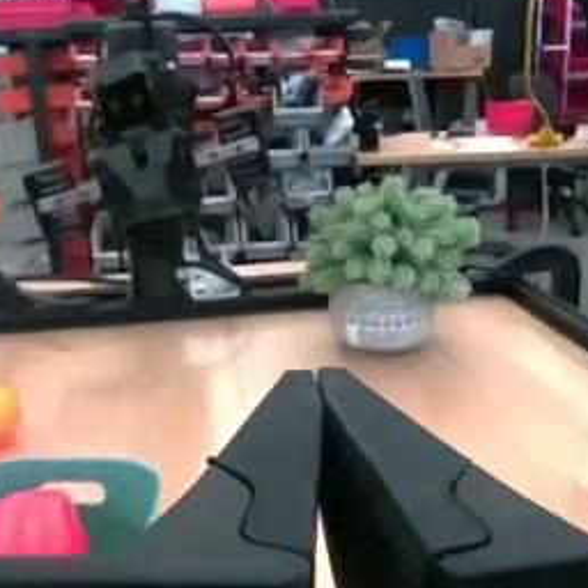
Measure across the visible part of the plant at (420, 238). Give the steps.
True span ≈ 13.9 cm
Opposite edges: (314, 232), (479, 242)
Apparent span = √((479 − 314)² + (242 − 232)²) = 165 px
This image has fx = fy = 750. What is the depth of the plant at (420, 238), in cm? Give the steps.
Distance from the camera = focal length × true span ÷ apparent span = 750 × 13.9 ÷ 165 = 63.2 cm
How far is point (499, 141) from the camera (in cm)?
244.6
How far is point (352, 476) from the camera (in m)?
0.08
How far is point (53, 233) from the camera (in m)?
0.58
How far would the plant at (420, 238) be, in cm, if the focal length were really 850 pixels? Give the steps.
Distance from the camera = focal length × true span ÷ apparent span = 850 × 13.9 ÷ 165 = 71.6 cm
